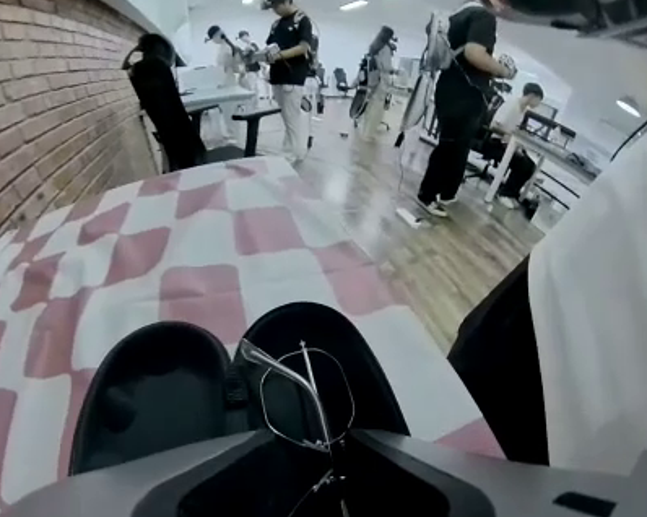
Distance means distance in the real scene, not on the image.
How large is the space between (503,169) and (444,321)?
6.076 ft

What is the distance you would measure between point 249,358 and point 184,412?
1.94 inches

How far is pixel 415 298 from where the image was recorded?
3.915 feet

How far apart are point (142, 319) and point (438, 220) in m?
1.968

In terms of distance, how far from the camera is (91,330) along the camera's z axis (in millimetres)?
138

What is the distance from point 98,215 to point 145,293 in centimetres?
21.5

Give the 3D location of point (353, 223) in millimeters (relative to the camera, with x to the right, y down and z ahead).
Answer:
(203, -239, 1683)

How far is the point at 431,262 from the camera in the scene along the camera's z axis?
1.426m

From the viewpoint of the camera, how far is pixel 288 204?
290 millimetres

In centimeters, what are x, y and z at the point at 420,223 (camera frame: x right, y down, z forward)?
(68.4, -26.1, 172.4)

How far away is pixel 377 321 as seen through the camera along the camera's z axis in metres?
0.172

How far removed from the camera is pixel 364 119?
10.971ft

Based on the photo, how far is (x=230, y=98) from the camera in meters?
1.489

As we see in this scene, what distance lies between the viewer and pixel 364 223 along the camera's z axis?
5.528 feet

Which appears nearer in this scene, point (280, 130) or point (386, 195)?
point (386, 195)

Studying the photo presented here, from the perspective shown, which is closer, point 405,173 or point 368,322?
point 368,322

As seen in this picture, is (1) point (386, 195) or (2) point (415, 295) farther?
(1) point (386, 195)
